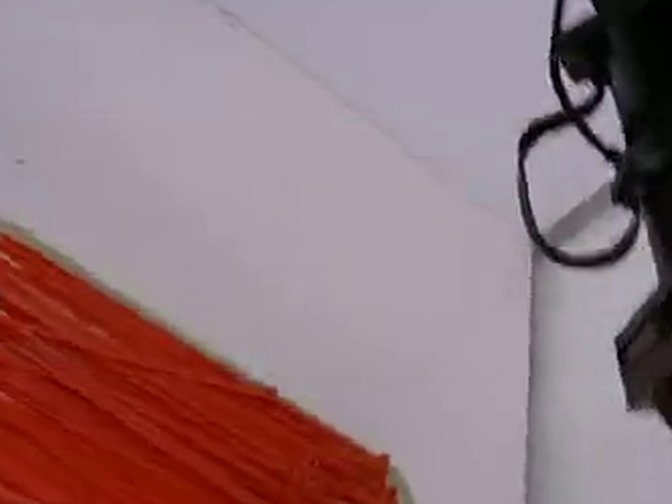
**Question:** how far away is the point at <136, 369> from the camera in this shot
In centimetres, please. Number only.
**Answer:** 50.7

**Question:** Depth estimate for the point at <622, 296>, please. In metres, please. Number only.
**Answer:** 0.791

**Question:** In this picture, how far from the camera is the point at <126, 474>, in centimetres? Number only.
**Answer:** 45.9

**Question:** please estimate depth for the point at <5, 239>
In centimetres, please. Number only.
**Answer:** 50.8

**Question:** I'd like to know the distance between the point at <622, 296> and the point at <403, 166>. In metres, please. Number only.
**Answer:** 0.264

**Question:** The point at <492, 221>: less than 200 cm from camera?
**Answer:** yes

